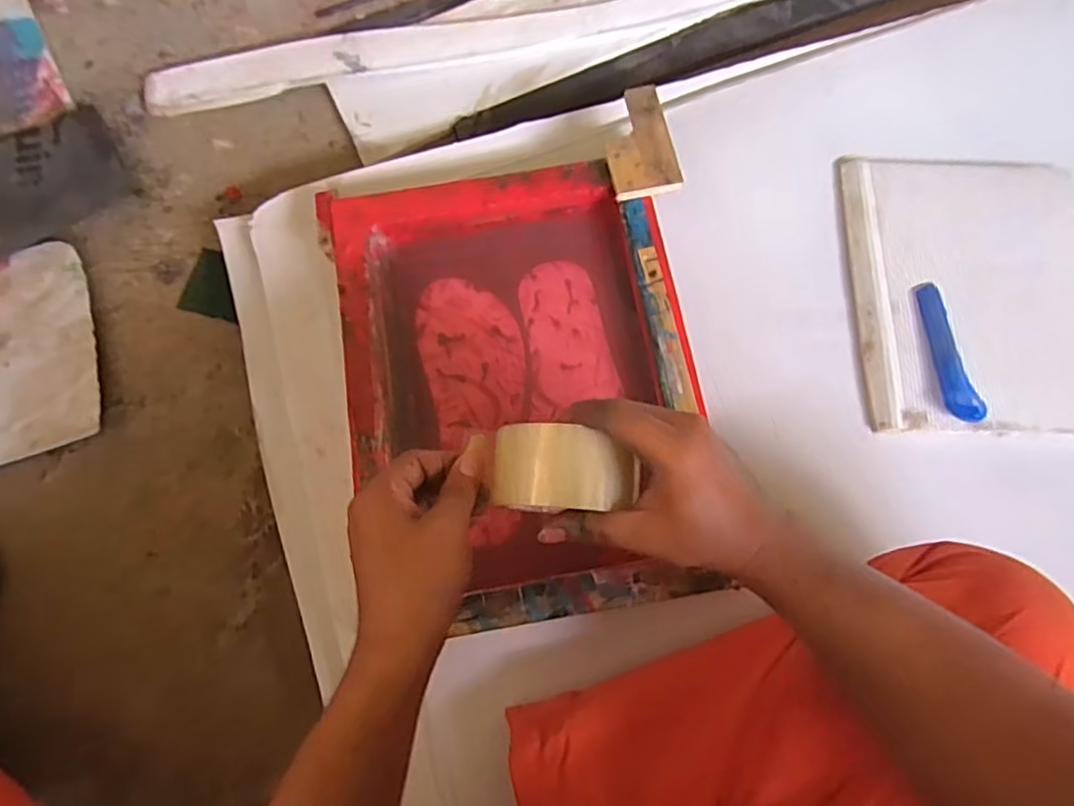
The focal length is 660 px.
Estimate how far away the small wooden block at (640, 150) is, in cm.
65.5
